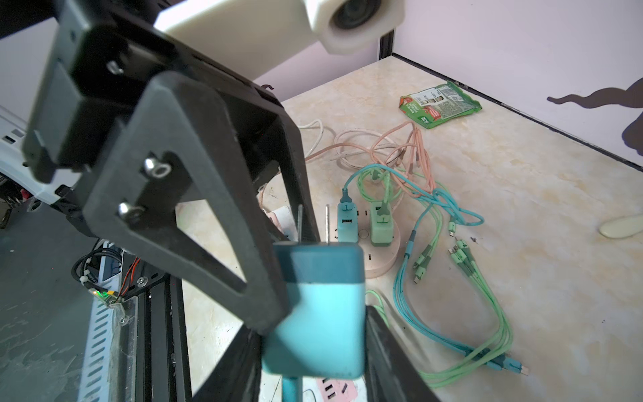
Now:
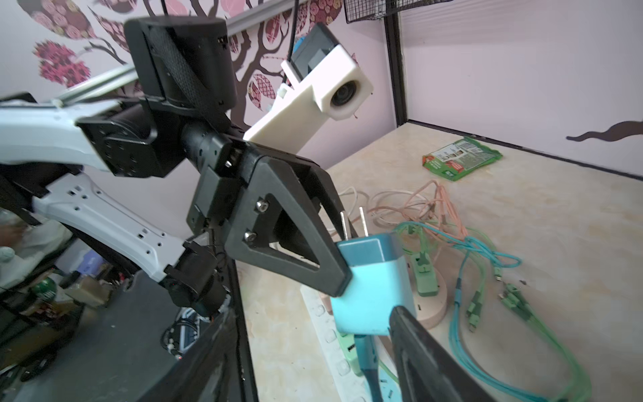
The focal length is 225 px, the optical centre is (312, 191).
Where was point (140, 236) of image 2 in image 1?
[9, 140]
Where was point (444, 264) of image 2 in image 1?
[402, 214]
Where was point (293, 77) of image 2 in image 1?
moved
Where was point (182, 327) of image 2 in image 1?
[102, 257]
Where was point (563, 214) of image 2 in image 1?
[524, 177]
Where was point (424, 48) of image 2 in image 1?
out of view
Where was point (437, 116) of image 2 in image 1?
[425, 53]
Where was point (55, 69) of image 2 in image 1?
out of view
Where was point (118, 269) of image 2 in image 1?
[17, 185]
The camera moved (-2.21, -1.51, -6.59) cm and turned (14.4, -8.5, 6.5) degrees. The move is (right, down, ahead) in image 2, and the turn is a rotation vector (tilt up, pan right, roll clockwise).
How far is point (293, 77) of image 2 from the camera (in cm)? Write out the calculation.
Match in image 1: it moved, so can't triangulate
Depth by eye ≈ 14.4 cm
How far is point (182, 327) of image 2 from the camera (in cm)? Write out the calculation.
Match in image 1: (102, 257)
Lens distortion: small, but non-square pixels can throw off triangulation
Depth by eye ≈ 47.0 cm
